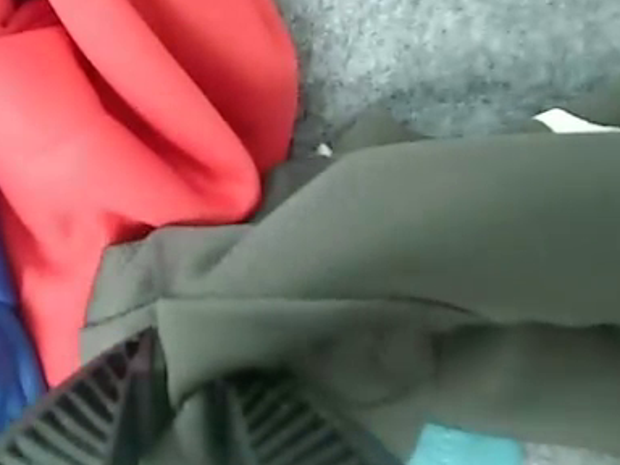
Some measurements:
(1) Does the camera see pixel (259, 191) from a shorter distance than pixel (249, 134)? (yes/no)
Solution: Yes
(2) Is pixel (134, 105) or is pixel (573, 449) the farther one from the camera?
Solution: pixel (573, 449)
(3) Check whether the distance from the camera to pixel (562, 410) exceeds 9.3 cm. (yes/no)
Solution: Yes
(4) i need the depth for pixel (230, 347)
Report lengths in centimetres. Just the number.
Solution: 12.0
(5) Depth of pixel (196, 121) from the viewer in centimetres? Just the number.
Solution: 12.2
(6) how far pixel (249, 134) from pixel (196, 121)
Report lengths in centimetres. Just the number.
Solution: 2.9
